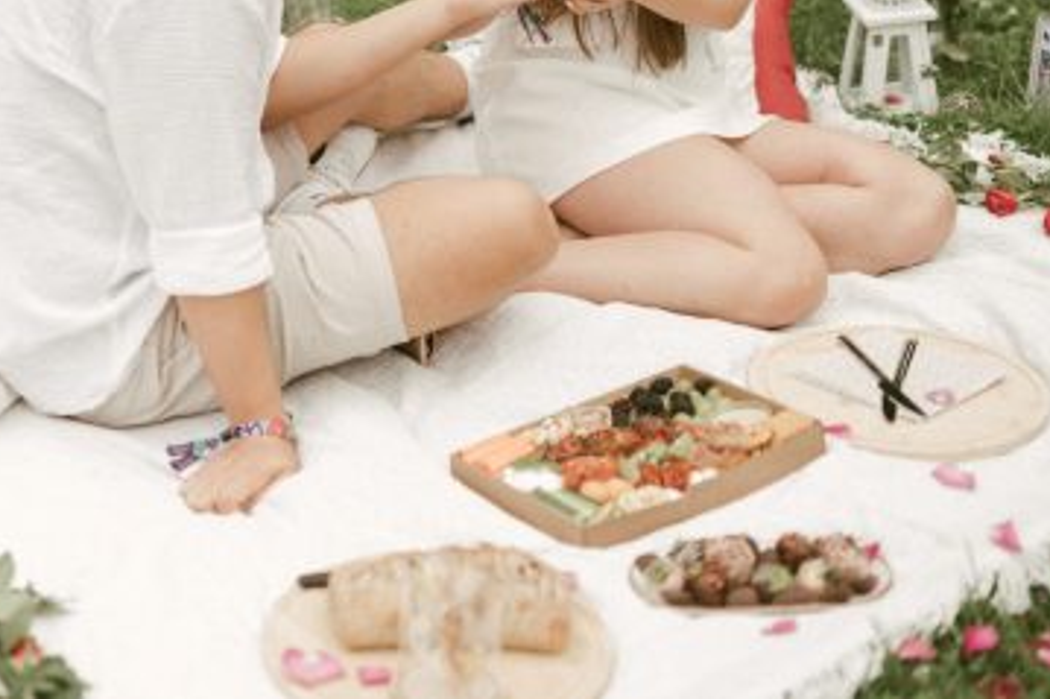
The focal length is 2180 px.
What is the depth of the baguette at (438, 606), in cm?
302.3
